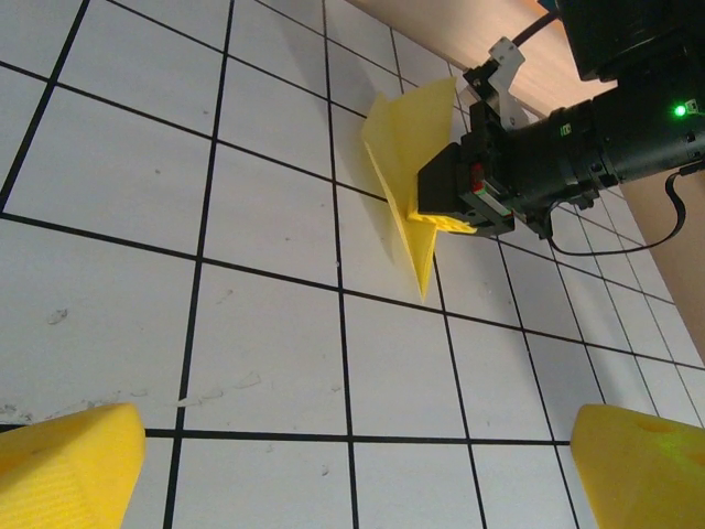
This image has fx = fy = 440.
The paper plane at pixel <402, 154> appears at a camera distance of 39.9 centimeters.
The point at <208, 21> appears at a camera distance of 36.9 centimeters.
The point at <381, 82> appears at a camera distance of 47.9 centimeters.
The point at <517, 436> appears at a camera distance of 33.8 centimeters.
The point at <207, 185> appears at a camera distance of 29.0 centimeters.
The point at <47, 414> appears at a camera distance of 18.8 centimeters.
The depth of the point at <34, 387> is 19.0 centimeters.
